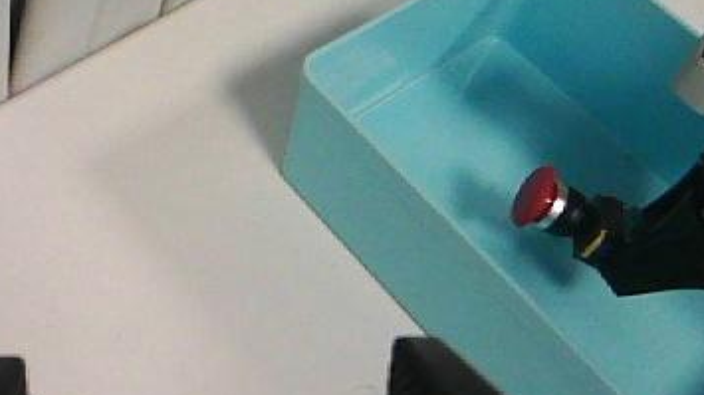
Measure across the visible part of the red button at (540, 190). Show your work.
Actual size ≈ 3.9 cm
Opposite edges: (517, 226), (554, 171)
Size in pixels = √((554 - 517)² + (226 - 171)²) = 66 px
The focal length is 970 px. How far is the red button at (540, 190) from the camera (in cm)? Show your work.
Depth = focal length · actual size / size in pixels = 970 · 3.9 / 66 = 57.3 cm
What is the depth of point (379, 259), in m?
0.567
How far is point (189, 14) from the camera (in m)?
0.669
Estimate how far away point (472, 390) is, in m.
0.103
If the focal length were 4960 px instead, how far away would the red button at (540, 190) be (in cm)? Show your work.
Depth = focal length · actual size / size in pixels = 4960 · 3.9 / 66 = 293.1 cm
